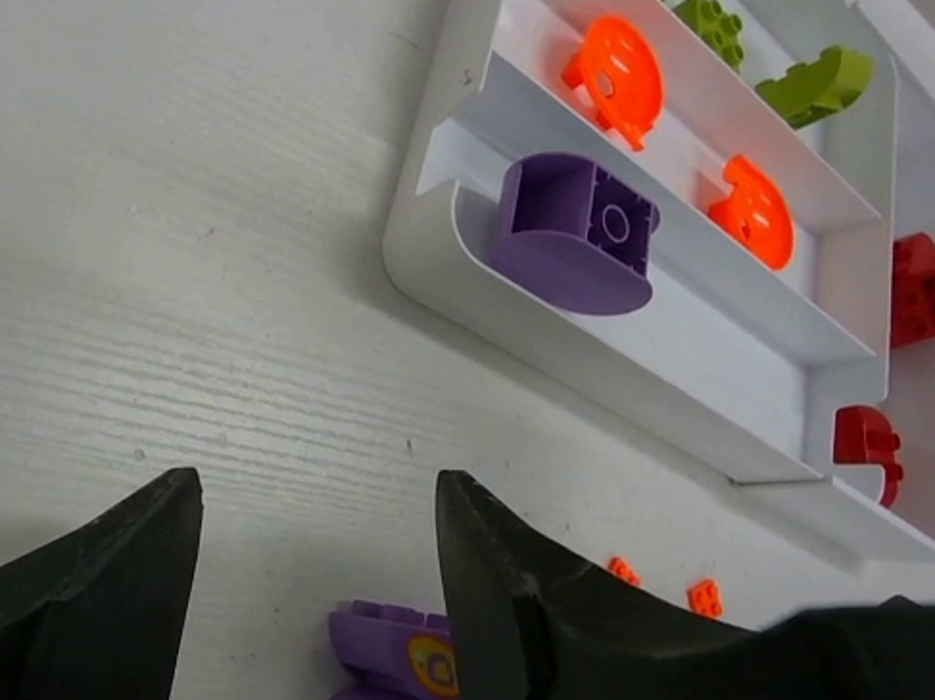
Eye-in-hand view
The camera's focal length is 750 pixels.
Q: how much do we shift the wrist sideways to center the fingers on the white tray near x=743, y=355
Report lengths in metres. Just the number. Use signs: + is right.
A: 0.191
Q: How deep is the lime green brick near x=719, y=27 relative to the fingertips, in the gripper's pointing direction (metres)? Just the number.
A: 0.274
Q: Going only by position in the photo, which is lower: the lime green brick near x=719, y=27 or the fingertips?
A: The fingertips.
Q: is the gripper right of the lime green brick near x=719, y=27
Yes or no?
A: No.
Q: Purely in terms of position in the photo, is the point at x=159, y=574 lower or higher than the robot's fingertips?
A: Lower.
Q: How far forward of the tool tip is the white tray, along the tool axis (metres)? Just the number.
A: 0.160
